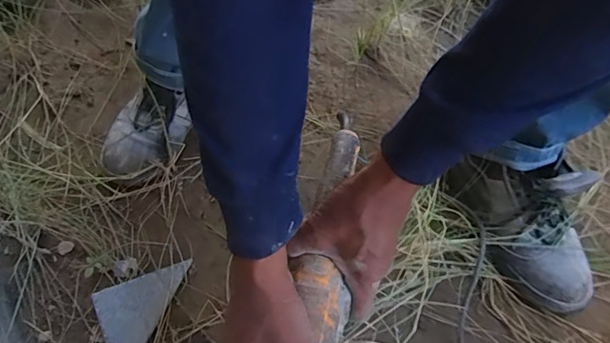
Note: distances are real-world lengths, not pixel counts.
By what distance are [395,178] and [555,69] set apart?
0.374 ft

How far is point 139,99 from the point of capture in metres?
0.681

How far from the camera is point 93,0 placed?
0.912m

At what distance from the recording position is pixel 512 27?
289 mm

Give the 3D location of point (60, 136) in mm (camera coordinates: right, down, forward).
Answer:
(-395, -58, 685)

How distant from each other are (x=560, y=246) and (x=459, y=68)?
0.427m

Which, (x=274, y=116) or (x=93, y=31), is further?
(x=93, y=31)

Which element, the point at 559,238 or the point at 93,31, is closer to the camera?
the point at 559,238

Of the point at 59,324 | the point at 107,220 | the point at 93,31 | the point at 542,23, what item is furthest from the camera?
the point at 93,31

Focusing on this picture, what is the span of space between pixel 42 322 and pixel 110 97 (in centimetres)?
39.7

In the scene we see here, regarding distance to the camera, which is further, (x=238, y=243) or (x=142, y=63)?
(x=142, y=63)

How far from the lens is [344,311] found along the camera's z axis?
1.274 feet

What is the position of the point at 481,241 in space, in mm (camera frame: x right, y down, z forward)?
(221, 92, 631)

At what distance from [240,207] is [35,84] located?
618 millimetres

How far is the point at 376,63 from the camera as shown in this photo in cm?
86.5

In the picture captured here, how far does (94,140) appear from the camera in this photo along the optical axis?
0.694m

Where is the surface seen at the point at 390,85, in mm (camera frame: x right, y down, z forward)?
(142, -150, 842)

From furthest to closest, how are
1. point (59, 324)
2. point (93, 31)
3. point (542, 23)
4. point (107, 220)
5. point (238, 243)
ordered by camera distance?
point (93, 31) → point (107, 220) → point (59, 324) → point (238, 243) → point (542, 23)

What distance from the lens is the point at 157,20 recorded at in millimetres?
570

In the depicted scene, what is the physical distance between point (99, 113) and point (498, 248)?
0.641 meters

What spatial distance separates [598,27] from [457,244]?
42.6 centimetres

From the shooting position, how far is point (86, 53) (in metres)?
0.812

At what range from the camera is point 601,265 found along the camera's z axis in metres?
0.694
